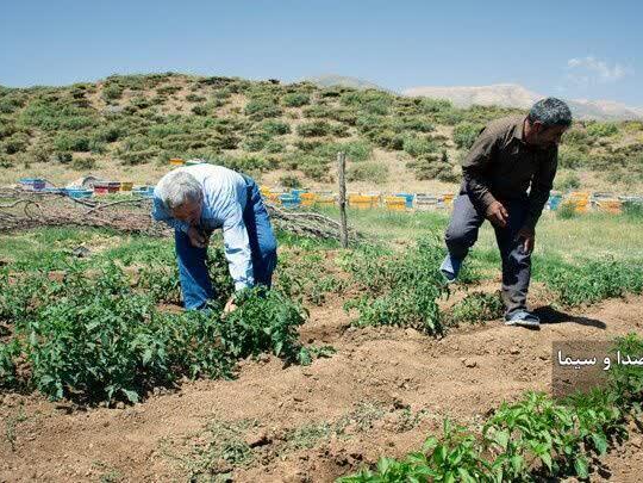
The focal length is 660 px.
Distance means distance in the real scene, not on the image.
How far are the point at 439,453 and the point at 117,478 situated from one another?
1473 millimetres

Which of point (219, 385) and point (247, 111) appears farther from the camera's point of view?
point (247, 111)

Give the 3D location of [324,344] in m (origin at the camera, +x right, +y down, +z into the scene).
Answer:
(0.02, 0.73, 4.70)

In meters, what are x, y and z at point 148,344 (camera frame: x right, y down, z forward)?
(-0.98, 0.58, 3.78)

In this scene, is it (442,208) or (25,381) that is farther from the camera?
(442,208)

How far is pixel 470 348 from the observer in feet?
15.2

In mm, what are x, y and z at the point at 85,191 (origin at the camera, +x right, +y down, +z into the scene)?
(-5383, -1141, 15323)

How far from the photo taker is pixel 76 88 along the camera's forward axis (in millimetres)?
36204

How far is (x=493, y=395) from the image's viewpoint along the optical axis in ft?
12.6

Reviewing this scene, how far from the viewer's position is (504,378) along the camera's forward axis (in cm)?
416

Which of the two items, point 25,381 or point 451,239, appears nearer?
point 25,381

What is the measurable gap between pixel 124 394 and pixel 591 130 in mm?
33329

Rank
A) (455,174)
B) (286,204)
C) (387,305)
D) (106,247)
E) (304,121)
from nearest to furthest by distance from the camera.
1. (387,305)
2. (106,247)
3. (286,204)
4. (455,174)
5. (304,121)

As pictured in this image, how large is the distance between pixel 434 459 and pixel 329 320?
2731 mm

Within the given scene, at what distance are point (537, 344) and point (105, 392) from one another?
2911 mm

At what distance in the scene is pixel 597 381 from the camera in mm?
4095

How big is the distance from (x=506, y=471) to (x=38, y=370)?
8.12ft

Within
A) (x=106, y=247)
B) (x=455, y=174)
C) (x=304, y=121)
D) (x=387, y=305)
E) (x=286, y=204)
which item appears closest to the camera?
(x=387, y=305)

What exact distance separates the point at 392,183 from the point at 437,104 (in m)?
14.8

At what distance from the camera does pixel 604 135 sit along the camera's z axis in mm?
32379

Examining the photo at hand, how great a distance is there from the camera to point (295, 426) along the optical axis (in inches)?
137

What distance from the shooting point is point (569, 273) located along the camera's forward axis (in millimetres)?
6331

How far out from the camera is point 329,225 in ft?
33.2
